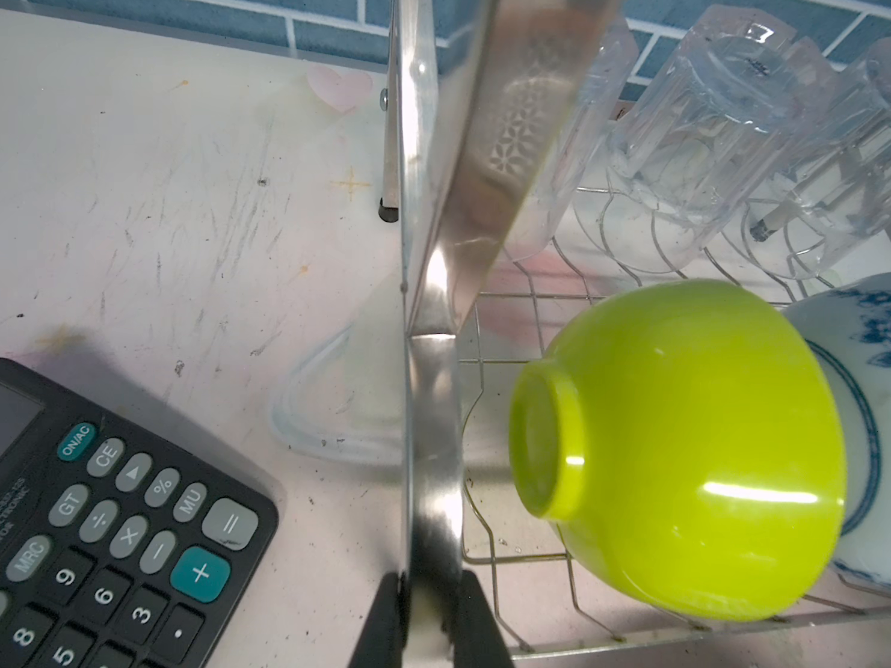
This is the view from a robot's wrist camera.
- does the dish rack located at (588,615) fall within 0.4 metres of gripper tips
- Yes.
- how far from the black calculator located at (62,548) are the gripper tips right now
[m] Roughly is fine.
- About 0.18 metres.
